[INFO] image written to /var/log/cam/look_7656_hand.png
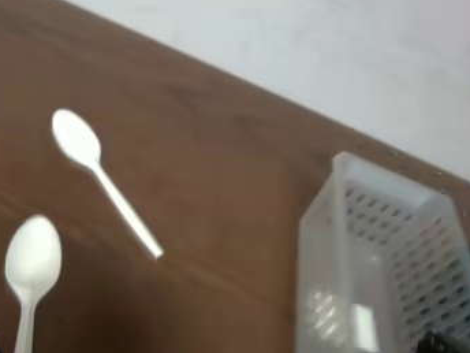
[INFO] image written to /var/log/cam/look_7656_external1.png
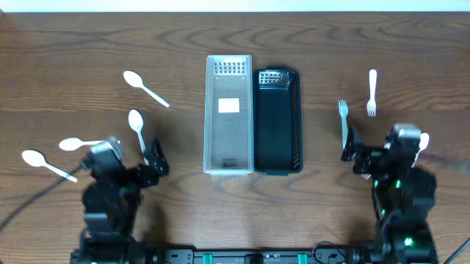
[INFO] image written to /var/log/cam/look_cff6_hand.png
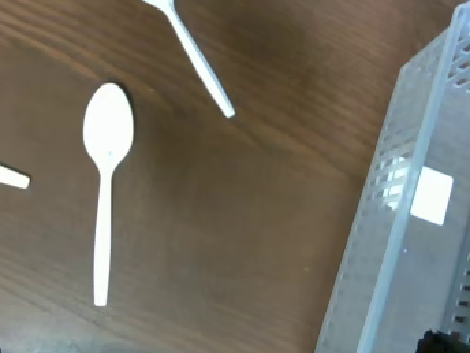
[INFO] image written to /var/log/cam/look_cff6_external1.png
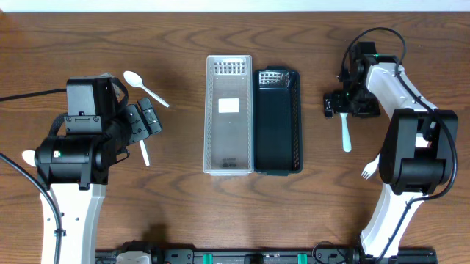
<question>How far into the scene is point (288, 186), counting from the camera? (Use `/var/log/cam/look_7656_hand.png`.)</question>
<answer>50.3 cm.</answer>
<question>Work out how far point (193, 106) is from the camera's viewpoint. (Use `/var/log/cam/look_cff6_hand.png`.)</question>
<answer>36.7 cm.</answer>
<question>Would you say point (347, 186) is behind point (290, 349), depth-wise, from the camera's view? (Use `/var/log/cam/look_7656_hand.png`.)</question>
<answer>Yes.</answer>
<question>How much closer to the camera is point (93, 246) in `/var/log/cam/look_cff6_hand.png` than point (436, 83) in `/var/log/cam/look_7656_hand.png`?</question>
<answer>26.8 cm.</answer>
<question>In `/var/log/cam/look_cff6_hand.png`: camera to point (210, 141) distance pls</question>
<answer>36.6 cm.</answer>
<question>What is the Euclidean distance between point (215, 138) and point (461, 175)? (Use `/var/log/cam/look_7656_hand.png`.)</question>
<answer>40.5 cm.</answer>
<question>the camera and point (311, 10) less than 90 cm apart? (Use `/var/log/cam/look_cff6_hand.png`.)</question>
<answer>Yes.</answer>
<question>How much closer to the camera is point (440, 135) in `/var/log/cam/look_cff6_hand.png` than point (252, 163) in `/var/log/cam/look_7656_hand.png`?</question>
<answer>9.1 cm.</answer>
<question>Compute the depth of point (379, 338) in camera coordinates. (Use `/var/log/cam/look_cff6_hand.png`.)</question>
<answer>36.9 cm.</answer>
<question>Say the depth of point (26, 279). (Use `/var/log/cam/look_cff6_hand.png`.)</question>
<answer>31.5 cm.</answer>
